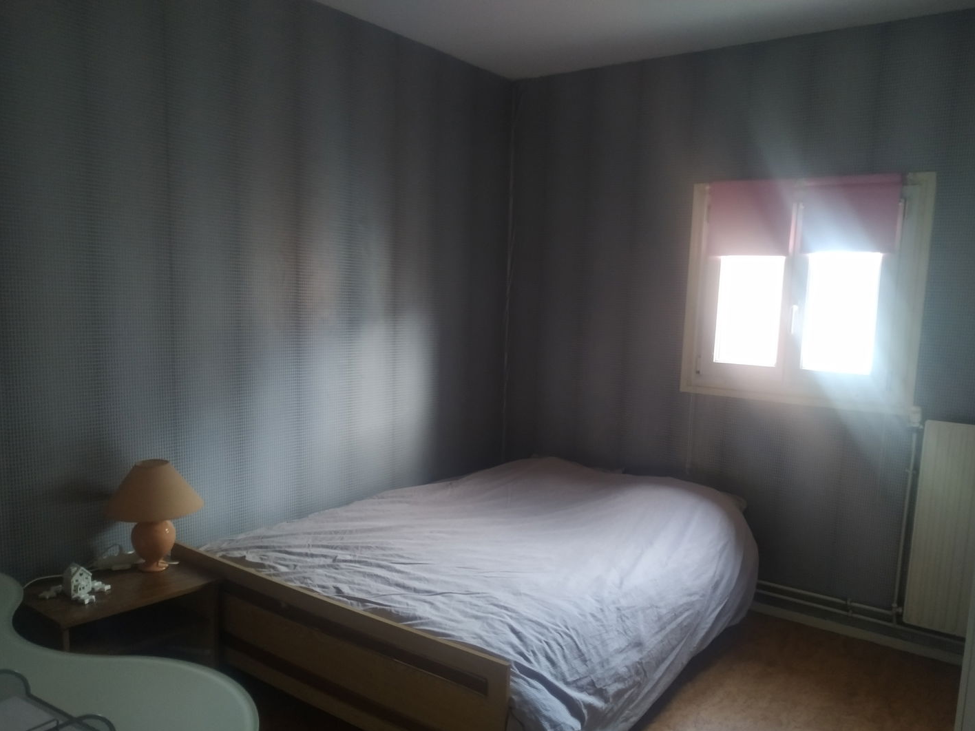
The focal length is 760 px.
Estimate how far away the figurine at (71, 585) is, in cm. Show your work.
Endpoints: (39, 596), (110, 588)
Actual size ≈ 20.9 cm
Apparent size = √((110 − 39)² + (596 − 588)²) = 71 px
Depth = focal length × actual size ÷ apparent size = 760 × 20.9 ÷ 71 = 223.7 cm
